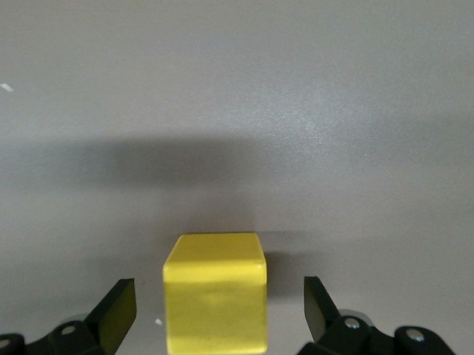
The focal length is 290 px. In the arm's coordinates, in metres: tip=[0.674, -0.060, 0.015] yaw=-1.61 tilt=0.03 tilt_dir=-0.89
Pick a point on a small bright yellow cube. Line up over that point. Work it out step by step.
Small bright yellow cube: at (215, 299)
Where the gripper would land: (219, 282)
Gap right in the picture ≈ -0.001 m
Gap up in the picture ≈ 0.004 m
Picture right, in the arm's axes = (cos(yaw), sin(yaw)) = (cos(-1.61), sin(-1.61)) = (-0.039, -0.999)
Picture up, in the arm's axes = (-sin(yaw), cos(yaw)) = (0.999, -0.039)
Move = gap right * picture right + gap up * picture up = -0.001 * (-0.039, -0.999) + 0.004 * (0.999, -0.039) = (0.004, 0.001) m
Target = tip + move = (0.674, -0.060) + (0.004, 0.001) = (0.678, -0.059) m
Length of the move = sqrt(0.004^2 + 0.001^2) = 0.004 m
Lined up before moving (within 0.02 m)? 0.004 < 0.02, so yes
